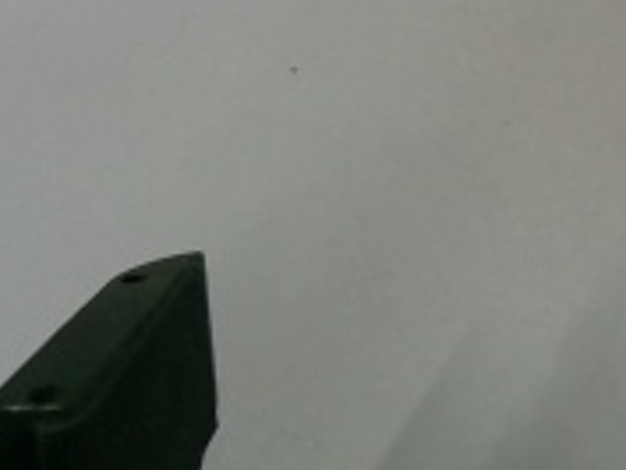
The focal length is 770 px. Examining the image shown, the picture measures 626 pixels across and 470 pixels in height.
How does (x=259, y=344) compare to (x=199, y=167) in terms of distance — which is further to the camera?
(x=199, y=167)

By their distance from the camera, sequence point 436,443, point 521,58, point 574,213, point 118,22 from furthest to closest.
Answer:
point 118,22 → point 521,58 → point 574,213 → point 436,443

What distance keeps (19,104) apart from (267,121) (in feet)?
0.233

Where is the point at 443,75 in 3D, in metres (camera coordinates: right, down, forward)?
(0.033, -0.040, 0.192)

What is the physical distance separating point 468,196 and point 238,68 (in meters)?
0.075

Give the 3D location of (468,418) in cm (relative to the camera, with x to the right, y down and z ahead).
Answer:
(3.0, 3.5, 14.2)

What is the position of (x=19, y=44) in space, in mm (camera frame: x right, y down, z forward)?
(-83, -55, 233)

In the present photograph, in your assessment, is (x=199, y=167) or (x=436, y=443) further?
(x=199, y=167)

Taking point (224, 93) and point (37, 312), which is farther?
point (224, 93)

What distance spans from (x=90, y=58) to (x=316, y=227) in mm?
92

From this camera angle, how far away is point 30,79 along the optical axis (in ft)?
0.733

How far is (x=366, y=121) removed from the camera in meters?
0.189

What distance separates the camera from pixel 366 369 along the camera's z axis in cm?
15.3

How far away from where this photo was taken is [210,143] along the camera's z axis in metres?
0.196

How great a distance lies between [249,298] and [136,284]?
78 millimetres

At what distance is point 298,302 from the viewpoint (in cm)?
16.5

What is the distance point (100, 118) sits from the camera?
0.209 metres

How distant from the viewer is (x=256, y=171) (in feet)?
0.616

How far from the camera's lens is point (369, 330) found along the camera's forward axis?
0.516 feet

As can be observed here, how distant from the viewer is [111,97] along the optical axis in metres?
0.213

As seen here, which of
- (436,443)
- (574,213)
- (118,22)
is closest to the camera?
(436,443)

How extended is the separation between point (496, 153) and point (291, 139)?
5.0cm

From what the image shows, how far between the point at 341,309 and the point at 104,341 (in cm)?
8.7
